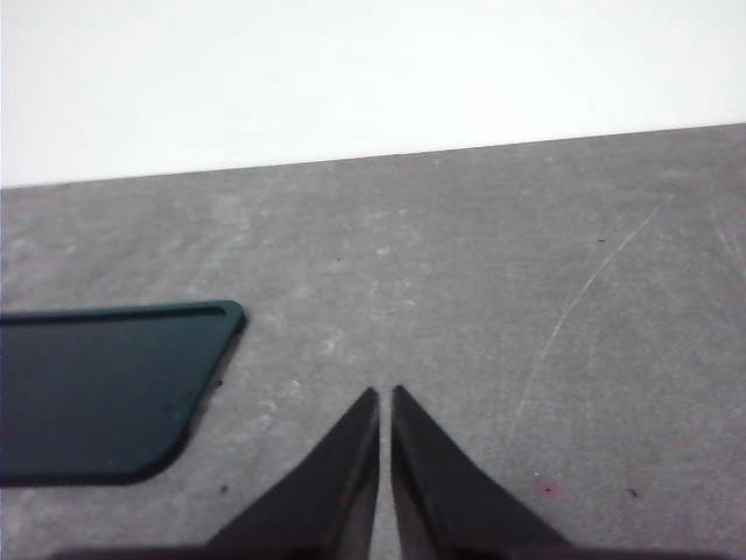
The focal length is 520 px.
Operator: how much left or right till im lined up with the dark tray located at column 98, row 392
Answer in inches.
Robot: left: 7 in
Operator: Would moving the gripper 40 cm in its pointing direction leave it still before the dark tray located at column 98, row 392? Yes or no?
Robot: no
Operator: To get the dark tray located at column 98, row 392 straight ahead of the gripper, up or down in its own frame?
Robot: down
